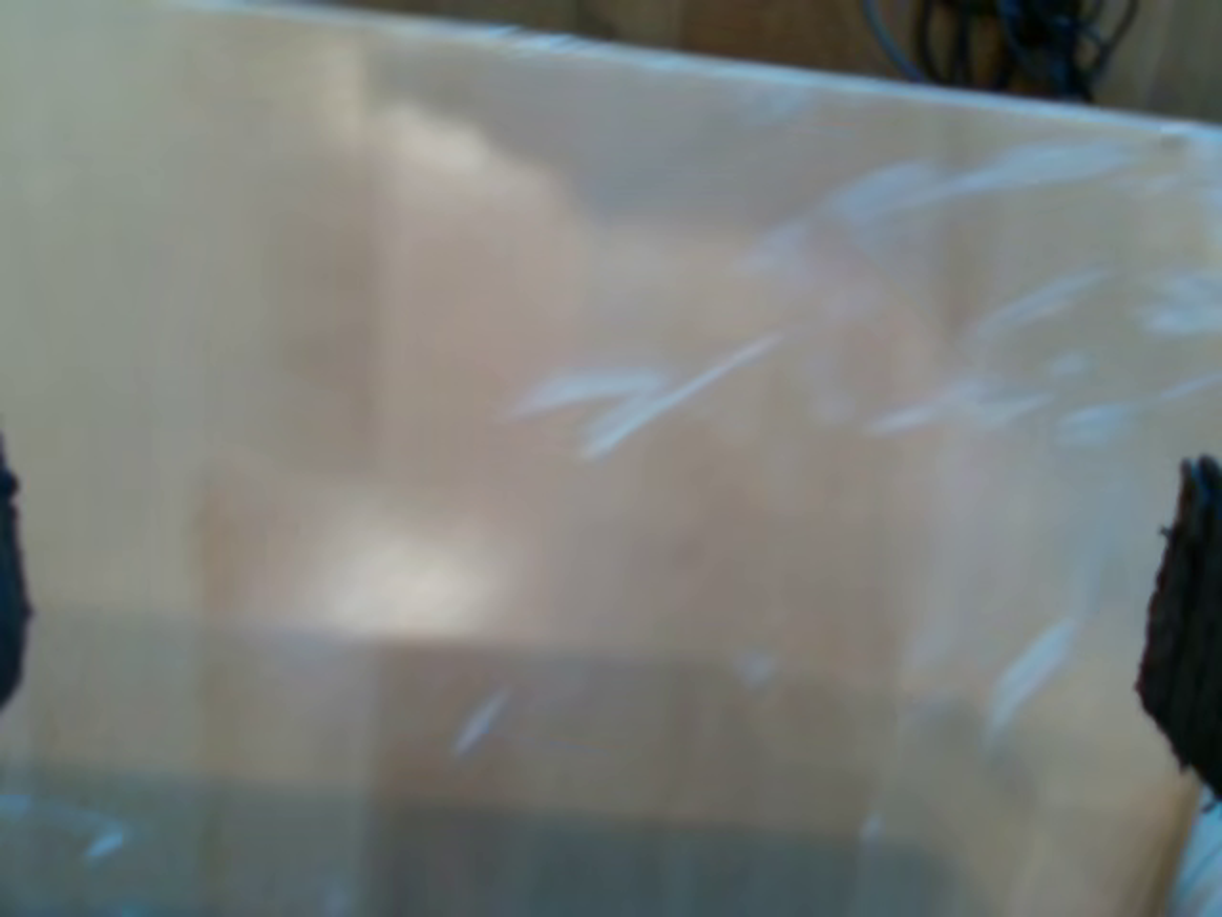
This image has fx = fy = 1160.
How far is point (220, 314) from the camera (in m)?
0.274
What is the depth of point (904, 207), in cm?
26.4
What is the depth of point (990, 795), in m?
0.312
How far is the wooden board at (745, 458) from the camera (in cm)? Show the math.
Physical size ≈ 28.2 cm
Endpoints: (12, 457), (1175, 460)
Size in pixels = √((1175 − 12)² + (460 − 457)²) = 1163 px
Depth = focal length × physical size / size in pixels = 1160 × 28.2 / 1163 = 28.1 cm
